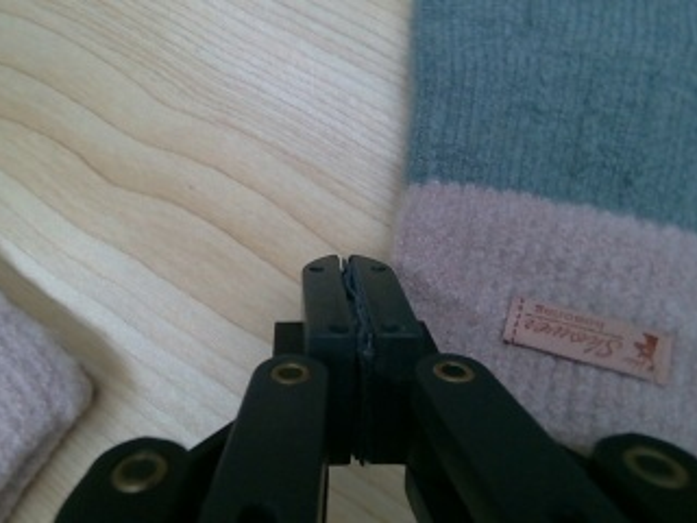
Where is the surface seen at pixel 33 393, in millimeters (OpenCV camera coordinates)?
(-74, 31, 105)

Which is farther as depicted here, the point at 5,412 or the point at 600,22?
the point at 600,22

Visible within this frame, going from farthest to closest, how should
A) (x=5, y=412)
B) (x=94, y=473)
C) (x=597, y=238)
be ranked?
1. (x=597, y=238)
2. (x=5, y=412)
3. (x=94, y=473)

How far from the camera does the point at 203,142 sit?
13.0cm

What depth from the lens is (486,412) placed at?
0.062 metres

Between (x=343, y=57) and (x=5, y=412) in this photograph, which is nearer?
(x=5, y=412)

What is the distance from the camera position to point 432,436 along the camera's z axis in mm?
64

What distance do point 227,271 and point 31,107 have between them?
0.264ft

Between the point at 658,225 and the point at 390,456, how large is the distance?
92mm

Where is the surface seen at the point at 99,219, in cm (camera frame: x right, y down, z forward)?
(-7.0, -1.2, 12.7)

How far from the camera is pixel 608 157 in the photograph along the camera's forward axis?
12.6 cm

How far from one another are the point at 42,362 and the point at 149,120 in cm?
7.2

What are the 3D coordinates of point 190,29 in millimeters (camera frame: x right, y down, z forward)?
(-47, -69, 136)

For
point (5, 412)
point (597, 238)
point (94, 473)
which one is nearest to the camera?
point (94, 473)

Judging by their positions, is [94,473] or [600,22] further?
[600,22]

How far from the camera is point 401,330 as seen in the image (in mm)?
77

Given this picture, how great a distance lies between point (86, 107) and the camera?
133mm

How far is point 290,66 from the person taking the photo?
134 millimetres

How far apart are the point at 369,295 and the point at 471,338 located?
0.026 m

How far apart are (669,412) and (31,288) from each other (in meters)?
0.166

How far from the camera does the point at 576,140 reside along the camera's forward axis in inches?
5.00

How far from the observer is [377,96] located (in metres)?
0.132

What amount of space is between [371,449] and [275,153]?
83mm
